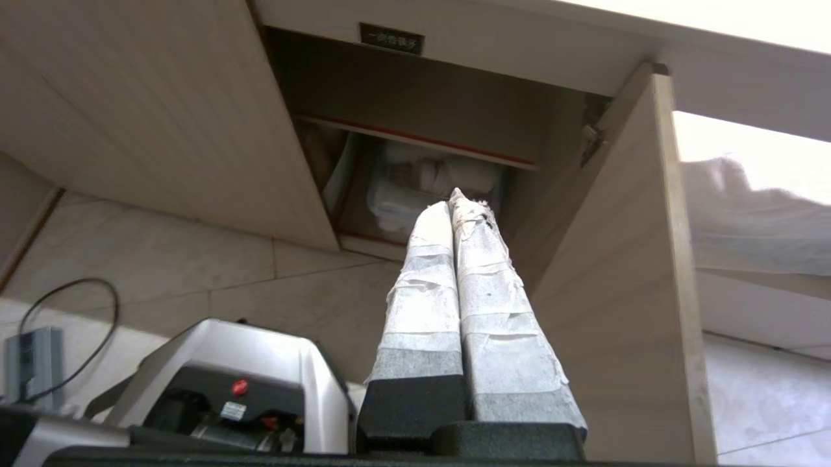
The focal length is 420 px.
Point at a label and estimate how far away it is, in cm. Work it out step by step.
Pixel: (391, 37)
Endpoints: (359, 33), (422, 46)
Apparent span = √((422 − 359)² + (46 − 33)²) = 64 px
Real span ≈ 6.8 cm
Distance = focal length × real span / apparent span = 420 × 6.8 / 64 = 44.6 cm
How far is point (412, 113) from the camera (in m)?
0.811
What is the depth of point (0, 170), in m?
1.072
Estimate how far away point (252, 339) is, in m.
0.891
